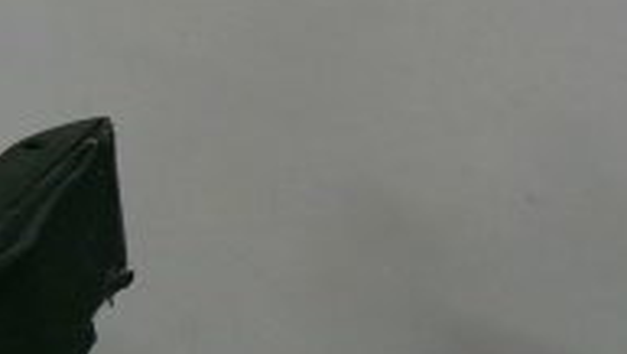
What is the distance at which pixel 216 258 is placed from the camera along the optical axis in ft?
0.478

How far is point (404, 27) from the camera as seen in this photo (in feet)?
0.566

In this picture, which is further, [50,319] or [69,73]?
[69,73]

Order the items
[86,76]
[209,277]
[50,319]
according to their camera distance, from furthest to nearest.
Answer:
[86,76] > [209,277] > [50,319]

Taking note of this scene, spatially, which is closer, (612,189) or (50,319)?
(50,319)

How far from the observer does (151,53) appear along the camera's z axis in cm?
16.8

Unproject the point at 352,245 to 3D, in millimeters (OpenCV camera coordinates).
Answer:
(8, 14, 147)

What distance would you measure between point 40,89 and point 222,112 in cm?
4.2

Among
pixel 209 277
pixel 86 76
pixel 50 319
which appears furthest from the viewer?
pixel 86 76

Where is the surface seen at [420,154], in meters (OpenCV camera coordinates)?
(0.024, -0.005, 0.156)

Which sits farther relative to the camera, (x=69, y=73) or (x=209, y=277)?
(x=69, y=73)

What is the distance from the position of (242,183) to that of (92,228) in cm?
6.7

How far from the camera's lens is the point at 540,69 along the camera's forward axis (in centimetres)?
16.7

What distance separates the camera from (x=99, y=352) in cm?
13.8

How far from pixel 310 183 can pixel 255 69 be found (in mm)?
32

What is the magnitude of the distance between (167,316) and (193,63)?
0.059 metres

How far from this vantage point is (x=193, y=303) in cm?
14.2

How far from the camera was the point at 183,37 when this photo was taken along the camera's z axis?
17.1 centimetres

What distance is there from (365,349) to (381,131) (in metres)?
0.048

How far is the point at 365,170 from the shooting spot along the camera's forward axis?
0.155 metres

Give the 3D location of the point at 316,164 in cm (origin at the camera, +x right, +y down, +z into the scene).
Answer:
(0.1, -0.3, 15.5)

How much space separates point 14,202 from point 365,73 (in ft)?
0.344

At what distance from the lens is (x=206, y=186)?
153 mm
